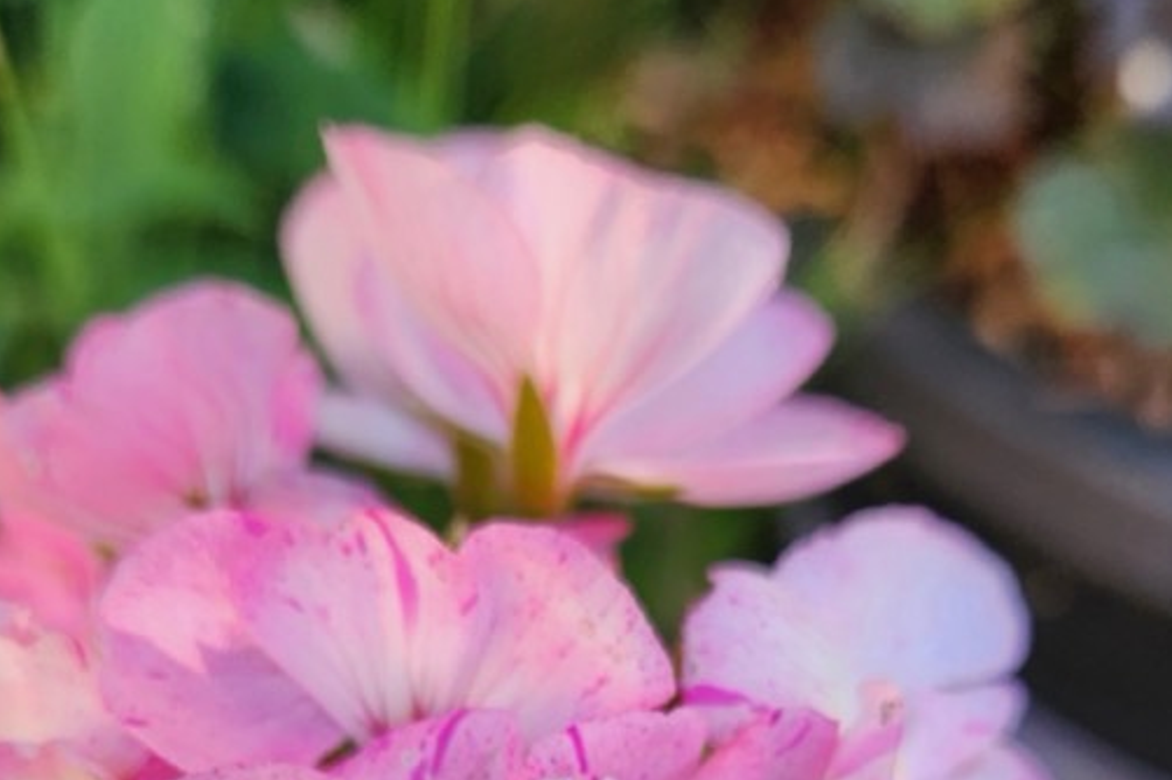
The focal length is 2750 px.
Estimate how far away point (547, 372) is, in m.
0.21
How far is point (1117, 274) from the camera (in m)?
0.32
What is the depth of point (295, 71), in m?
0.29
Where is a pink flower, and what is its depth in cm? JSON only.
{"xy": [563, 328], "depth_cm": 21.4}
